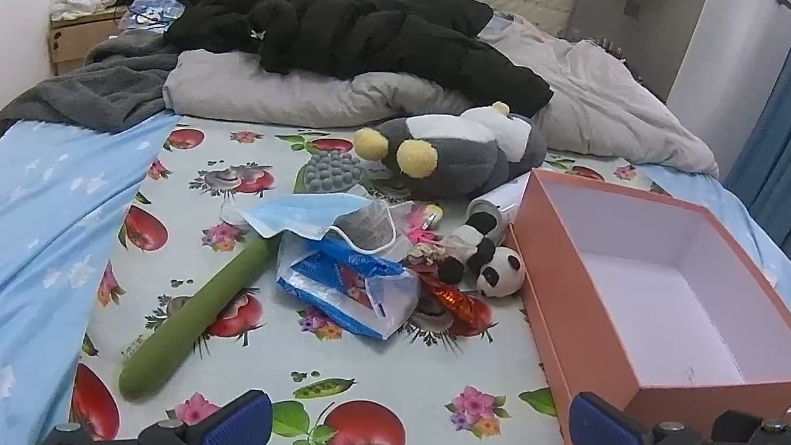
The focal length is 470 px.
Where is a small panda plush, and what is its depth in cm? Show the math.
Position in the image: (501, 276)
Edge pixels: (488, 296), (518, 254)
Size in pixels = √((518 - 488)² + (296 - 254)²) = 52 px
Physical size ≈ 5.9 cm
Distance = focal length · physical size / size in pixels = 470 · 5.9 / 52 = 53.3 cm
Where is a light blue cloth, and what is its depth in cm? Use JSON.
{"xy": [27, 330], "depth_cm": 35.4}
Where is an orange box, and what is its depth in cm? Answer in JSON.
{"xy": [647, 304], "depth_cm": 59.4}
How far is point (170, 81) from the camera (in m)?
0.739
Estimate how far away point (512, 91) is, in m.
0.785
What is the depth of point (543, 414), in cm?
43.1
